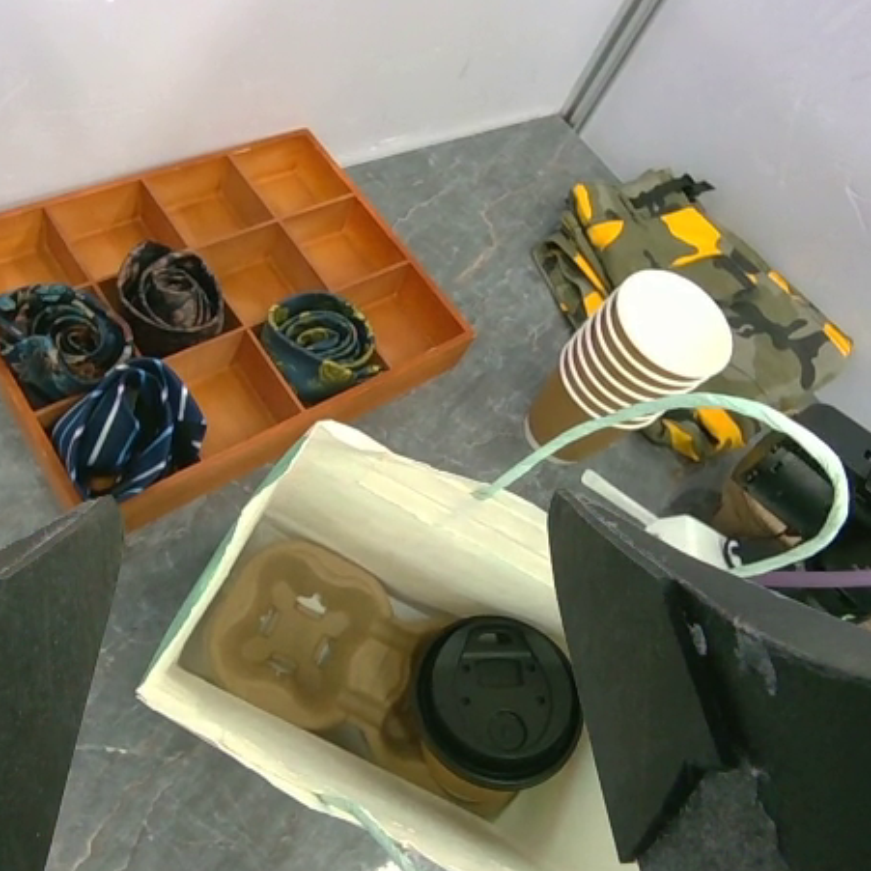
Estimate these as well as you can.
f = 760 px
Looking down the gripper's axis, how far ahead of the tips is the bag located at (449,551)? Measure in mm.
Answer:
Around 95 millimeters.
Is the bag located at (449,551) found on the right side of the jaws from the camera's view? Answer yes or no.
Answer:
Yes.
